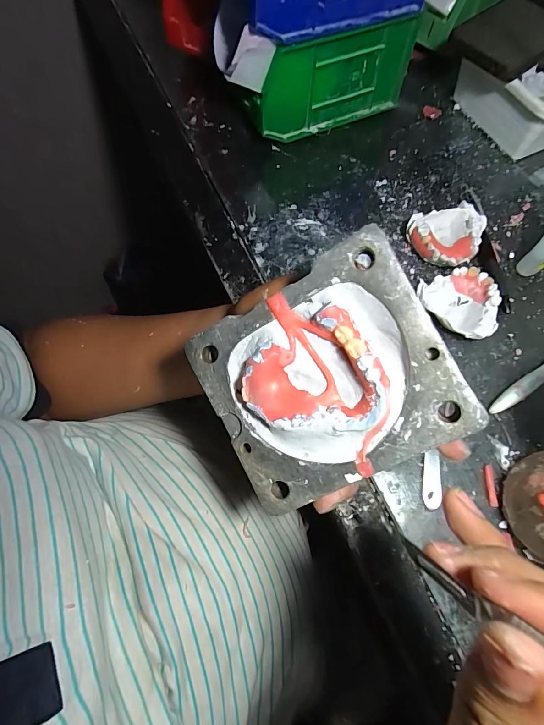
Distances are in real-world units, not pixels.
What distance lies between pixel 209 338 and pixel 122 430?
0.17 metres

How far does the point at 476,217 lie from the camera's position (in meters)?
0.32

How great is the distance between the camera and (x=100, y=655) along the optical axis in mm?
190

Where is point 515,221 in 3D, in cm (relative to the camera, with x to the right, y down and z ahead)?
(24.0, -13.7, 34.9)

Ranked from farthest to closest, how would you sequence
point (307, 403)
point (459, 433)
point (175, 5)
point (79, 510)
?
point (175, 5)
point (79, 510)
point (307, 403)
point (459, 433)

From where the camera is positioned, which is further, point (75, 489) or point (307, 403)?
point (75, 489)

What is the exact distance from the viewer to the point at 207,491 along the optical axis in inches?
11.37

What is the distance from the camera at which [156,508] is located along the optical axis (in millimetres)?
266

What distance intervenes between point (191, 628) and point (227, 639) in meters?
0.03

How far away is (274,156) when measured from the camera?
1.257 ft

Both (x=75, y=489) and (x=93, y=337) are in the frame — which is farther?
(x=93, y=337)

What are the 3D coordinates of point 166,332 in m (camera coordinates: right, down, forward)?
(-0.086, -0.023, 0.300)

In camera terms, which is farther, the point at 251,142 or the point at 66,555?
the point at 251,142

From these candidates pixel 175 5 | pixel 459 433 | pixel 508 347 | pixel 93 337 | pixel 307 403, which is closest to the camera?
pixel 459 433

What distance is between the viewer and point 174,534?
25.7cm

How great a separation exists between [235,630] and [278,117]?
1.456 feet

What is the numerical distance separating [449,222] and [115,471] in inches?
14.06

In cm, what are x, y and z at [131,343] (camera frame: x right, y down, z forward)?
(-11.9, -1.5, 31.3)

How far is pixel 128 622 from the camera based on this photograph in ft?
0.71

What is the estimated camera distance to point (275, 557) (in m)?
0.28

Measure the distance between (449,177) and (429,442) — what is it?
31.8 centimetres

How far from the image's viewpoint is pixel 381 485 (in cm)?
26.2

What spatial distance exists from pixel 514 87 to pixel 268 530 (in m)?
0.46
